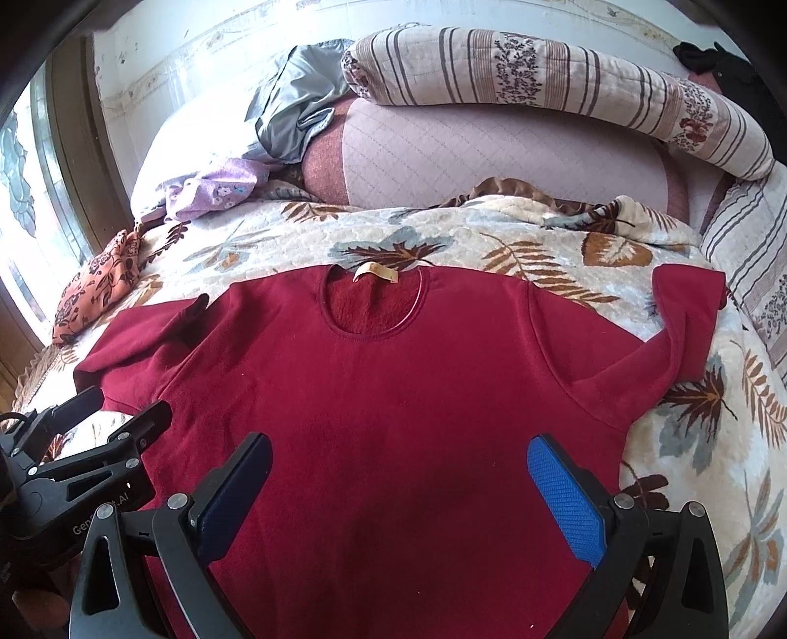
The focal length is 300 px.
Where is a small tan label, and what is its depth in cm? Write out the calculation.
Pixel: (386, 274)
Endpoints: (356, 271), (397, 272)
Size in the image = √((397 - 356)² + (272 - 271)²) = 41 px
Actual size ≈ 4.4 cm
Distance = focal length · actual size / size in the image = 300 · 4.4 / 41 = 32.2 cm
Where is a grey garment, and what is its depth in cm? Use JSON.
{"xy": [290, 109], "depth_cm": 41.4}
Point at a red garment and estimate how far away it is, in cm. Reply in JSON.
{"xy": [400, 515], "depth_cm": 15.9}
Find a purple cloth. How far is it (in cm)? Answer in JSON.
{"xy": [220, 187], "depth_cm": 40.9}
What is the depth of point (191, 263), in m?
0.400
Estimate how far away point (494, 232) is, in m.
0.370
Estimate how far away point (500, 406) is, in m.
0.203
